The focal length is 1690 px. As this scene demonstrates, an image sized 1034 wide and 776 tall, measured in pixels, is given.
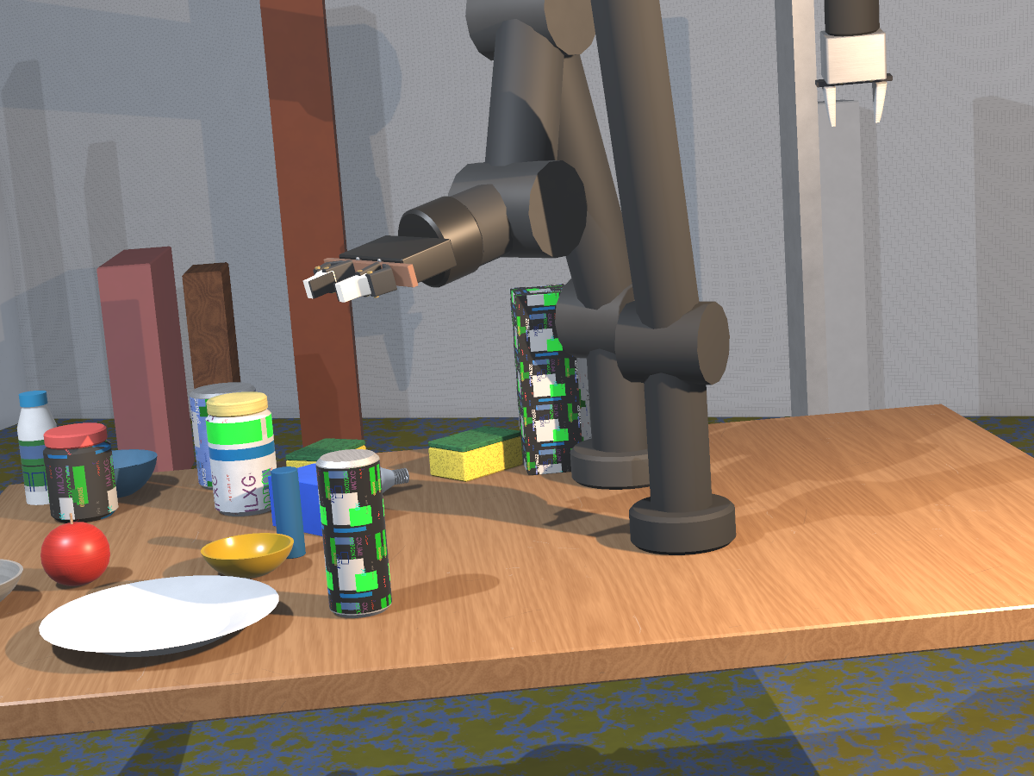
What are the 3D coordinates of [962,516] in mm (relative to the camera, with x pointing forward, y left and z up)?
(1577, -417, -120)

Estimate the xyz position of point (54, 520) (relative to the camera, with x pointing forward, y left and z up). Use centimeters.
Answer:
(180.4, 49.5, -14.2)

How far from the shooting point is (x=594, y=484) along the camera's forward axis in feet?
5.804

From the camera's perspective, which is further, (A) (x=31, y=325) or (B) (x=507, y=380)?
(A) (x=31, y=325)

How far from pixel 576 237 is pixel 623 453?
0.304m

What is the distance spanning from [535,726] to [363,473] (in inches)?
59.63

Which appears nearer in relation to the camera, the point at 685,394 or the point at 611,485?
the point at 685,394

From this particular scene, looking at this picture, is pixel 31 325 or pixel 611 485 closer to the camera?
pixel 611 485

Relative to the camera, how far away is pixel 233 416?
68.56 inches

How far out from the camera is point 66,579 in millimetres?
1535

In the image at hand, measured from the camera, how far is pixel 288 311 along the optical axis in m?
5.446

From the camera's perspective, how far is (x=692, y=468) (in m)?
1.520

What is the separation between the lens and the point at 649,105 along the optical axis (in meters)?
1.422

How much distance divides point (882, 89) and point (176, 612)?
1003mm

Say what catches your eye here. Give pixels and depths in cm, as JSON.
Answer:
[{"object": "box", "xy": [544, 382], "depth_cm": 183.2}, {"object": "bottle", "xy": [34, 444], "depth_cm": 186.4}]

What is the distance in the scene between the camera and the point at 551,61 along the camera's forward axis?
5.214 feet

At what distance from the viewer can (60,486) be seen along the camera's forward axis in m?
1.773

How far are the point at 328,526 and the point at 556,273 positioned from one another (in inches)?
149.04
